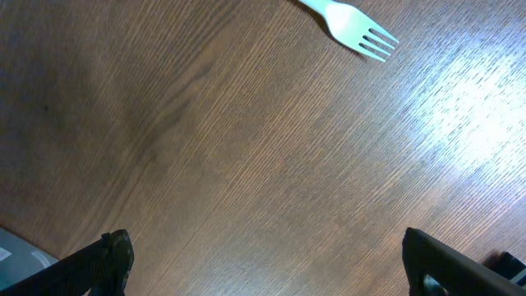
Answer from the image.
| side offset from the gripper to the white plastic fork (m; positive means right) | 0.069 |
| forward distance from fingertips along the gripper's axis to the white plastic fork (m) | 0.152 |
